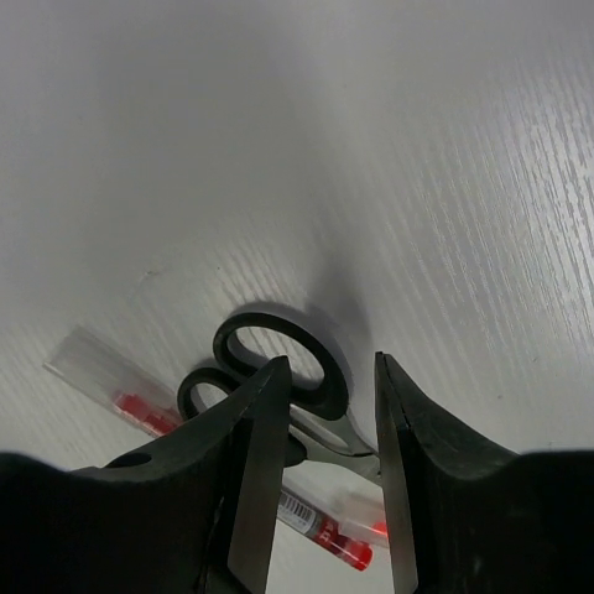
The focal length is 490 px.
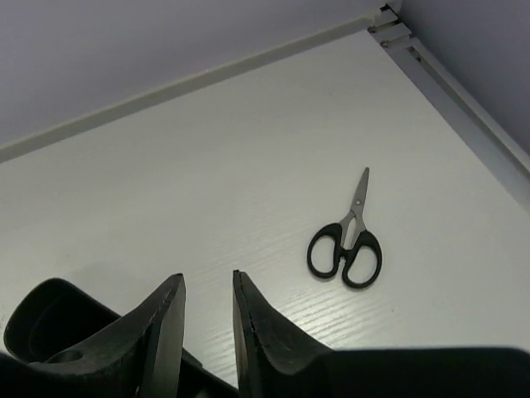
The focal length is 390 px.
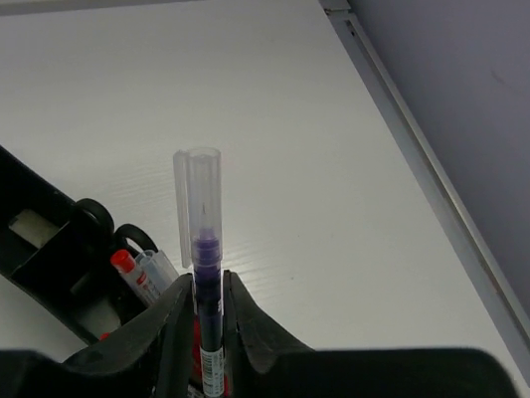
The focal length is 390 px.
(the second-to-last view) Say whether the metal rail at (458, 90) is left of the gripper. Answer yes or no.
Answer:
no
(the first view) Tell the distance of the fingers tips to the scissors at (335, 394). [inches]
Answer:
0.8 inches
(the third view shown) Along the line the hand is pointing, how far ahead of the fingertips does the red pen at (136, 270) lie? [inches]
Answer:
0.7 inches
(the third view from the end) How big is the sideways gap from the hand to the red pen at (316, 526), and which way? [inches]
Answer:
0.3 inches left
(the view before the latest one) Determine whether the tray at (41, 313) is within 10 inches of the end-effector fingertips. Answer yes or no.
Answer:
yes
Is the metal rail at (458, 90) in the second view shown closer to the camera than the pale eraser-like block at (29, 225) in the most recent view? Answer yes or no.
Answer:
no
